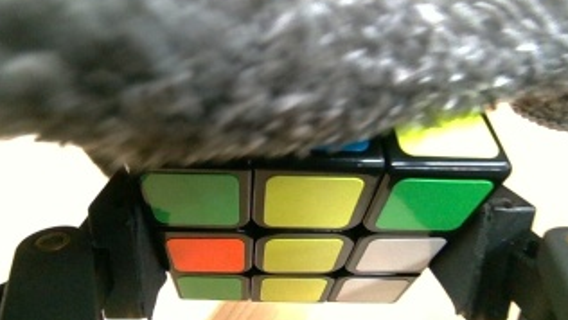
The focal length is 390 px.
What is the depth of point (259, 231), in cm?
8.1
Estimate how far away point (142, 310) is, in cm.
8.1
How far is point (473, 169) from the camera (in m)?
0.07
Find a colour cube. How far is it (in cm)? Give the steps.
Location: (320, 227)
Edge pixels: (165, 254), (484, 199)
Apparent size = sqrt((484 - 165)^2 + (254 - 199)^2) = 324 px
True size: about 6.6 cm
Distance = focal length * true size / apparent size = 390 * 6.6 / 324 = 7.9 cm
